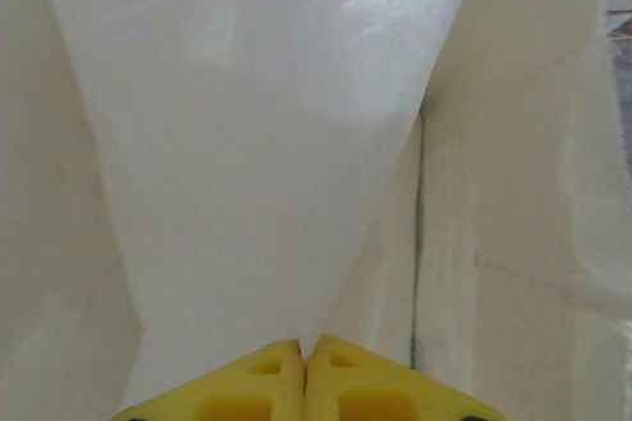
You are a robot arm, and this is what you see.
where's the box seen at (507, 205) from the tool tip, lateral vertical and depth
I need it in inches.
=> Travel 2 inches right, 1 inch up and 1 inch forward.
